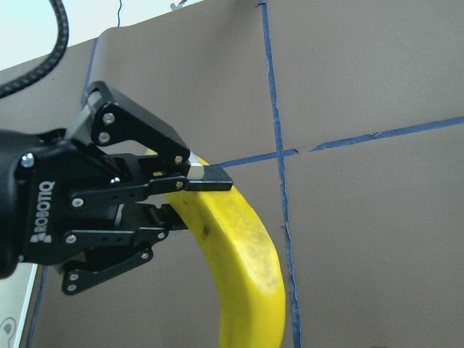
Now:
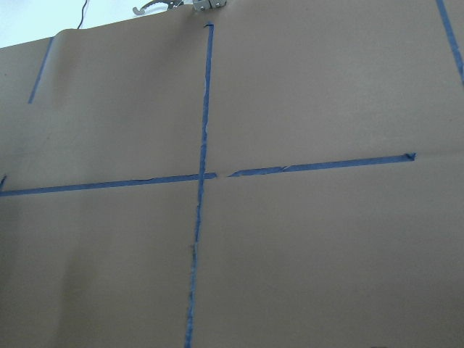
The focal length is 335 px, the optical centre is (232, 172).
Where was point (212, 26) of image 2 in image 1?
[264, 5]
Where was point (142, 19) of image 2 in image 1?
[187, 8]
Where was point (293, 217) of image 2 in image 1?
[395, 184]
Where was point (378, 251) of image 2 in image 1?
out of view
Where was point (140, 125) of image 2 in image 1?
[203, 111]
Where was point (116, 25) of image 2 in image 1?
[161, 17]
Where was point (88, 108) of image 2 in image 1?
[144, 101]
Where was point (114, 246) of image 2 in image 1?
hidden
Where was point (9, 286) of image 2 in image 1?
hidden
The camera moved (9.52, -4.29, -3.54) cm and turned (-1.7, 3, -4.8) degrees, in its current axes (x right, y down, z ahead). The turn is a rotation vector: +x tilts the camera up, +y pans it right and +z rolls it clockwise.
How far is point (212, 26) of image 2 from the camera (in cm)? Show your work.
Same point in image 1: (264, 5)
Lens distortion: small
Corrected for the turn = (264, 5) rotated by (1.7, -3, 4.8) degrees = (261, -4)
Shift in x = 261 - 212 = 49 px
Pixels from centre = 261 - 232 = 29 px
Depth = (focal length · move right - pixels from centre · move ahead) / shift = (335 · 9.52 - 29 · (-3.54)) / 49 = (3189.2 - (-102.66)) / 49 = 3291.86 / 49 = 67.2 cm
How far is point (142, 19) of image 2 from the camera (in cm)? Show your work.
Same point in image 1: (187, 8)
Lens distortion: small
Corrected for the turn = (187, 8) rotated by (1.7, -3, 4.8) degrees = (183, -10)
Shift in x = 183 - 142 = 41 px
Pixels from centre = 183 - 232 = -49 px
Depth = (focal length · move right - pixels from centre · move ahead) / shift = (335 · 9.52 - (-49) · (-3.54)) / 41 = (3189.2 - 173.46) / 41 = 3015.74 / 41 = 73.6 cm
